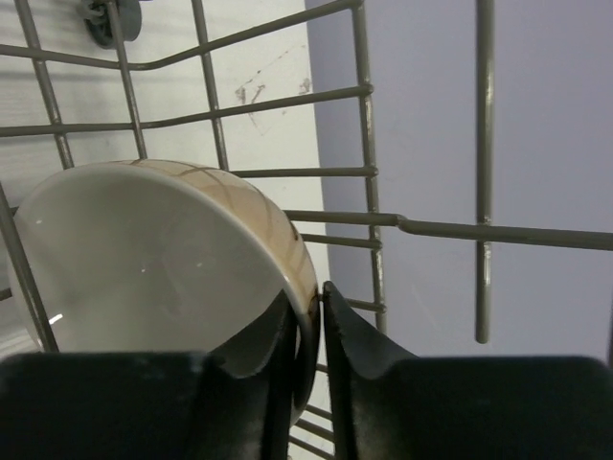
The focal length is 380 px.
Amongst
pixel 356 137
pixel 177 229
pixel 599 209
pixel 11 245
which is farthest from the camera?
pixel 356 137

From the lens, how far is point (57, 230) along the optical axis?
0.134 meters

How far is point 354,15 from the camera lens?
12.9cm

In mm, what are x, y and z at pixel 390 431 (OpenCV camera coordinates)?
(8, 22, 42)

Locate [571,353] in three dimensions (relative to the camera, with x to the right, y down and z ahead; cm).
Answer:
(25.0, 11.4, 36.2)

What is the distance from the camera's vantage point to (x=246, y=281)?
6.35 inches

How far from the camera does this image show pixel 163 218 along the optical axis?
14.9cm

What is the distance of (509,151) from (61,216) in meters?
0.341

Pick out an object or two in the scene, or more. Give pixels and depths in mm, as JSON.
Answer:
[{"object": "tan bowl", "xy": [163, 260], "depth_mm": 163}]

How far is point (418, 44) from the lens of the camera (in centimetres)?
34.7

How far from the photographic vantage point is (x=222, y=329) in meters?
0.171

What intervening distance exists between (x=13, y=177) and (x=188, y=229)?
0.095m

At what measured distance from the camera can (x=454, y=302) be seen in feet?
1.349

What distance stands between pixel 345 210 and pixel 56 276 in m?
0.333

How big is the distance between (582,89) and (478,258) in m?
0.266

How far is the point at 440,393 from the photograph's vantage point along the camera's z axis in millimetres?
32

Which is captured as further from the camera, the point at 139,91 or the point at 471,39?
the point at 471,39

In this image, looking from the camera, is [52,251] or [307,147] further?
[307,147]
